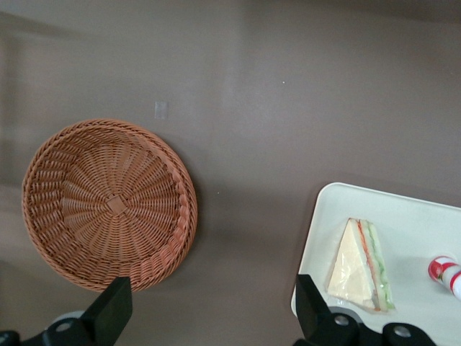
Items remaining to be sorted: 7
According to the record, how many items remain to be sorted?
7 items
Give the distance from the end effector fingertips to the sandwich at <359, 262>. A rough figure will do. Answer in a sentence.
The sandwich at <359, 262> is located 39 centimeters from the end effector's fingertips.
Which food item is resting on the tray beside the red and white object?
Sandwich
How much left-right adjustment before the fingers are lined up with the basket at <109, 202>? A rough figure will do. Answer in a sentence.
Laterally, the basket at <109, 202> lies away from the gripper tips by 21 centimeters left.
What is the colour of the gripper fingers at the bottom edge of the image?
The gripper fingers are black.
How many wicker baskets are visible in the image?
One basket
